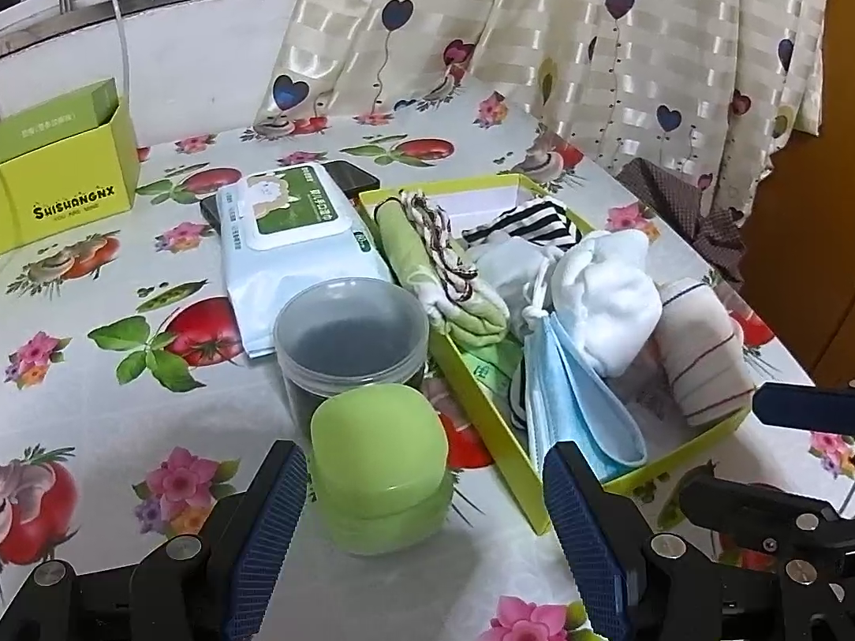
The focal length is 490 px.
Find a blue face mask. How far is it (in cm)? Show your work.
Pixel: (570, 404)
Edge pixels: (528, 441), (603, 383)
Span in the image = sqrt((603 - 528)^2 + (441 - 383)^2) = 95 px
Physical span ≈ 4.2 cm
Distance from the camera = focal length * physical span / span in the image = 490 * 4.2 / 95 = 21.7 cm
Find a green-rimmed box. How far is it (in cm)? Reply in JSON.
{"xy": [483, 195], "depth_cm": 41.0}
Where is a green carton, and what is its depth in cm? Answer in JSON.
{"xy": [75, 180], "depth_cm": 37.2}
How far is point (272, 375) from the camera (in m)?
0.269
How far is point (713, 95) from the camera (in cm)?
65.9
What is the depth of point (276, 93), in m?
0.551
